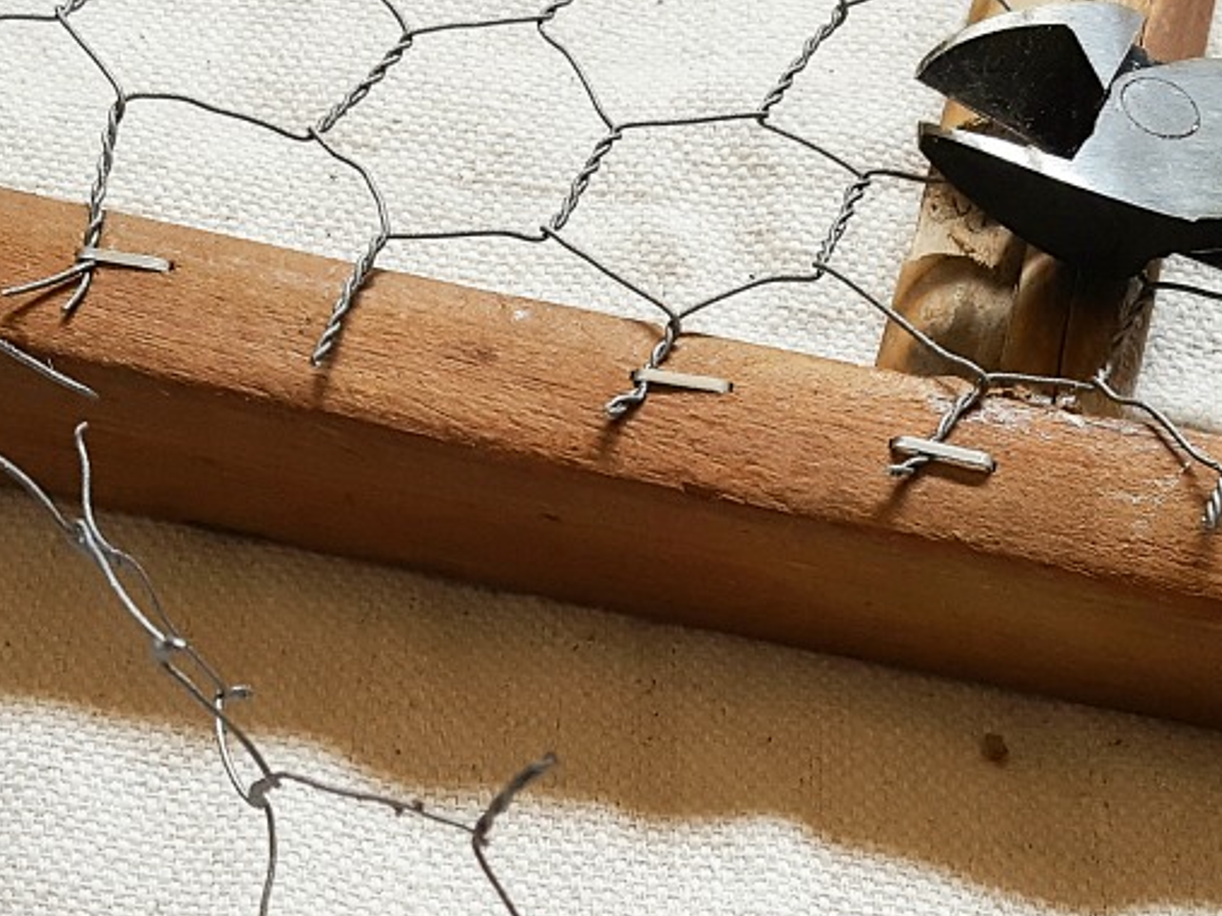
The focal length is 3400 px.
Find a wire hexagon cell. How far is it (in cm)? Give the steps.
Location: (242, 20)
Edges: (78, 10), (401, 32)
Span in the image = √((401 - 78)² + (32 - 10)²) = 324 px
Actual span ≈ 3.5 cm
Distance from the camera = focal length · actual span / span in the image = 3400 · 3.5 / 324 = 36.7 cm
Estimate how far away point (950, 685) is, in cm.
33.6
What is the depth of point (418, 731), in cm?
33.2
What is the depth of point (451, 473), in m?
0.319
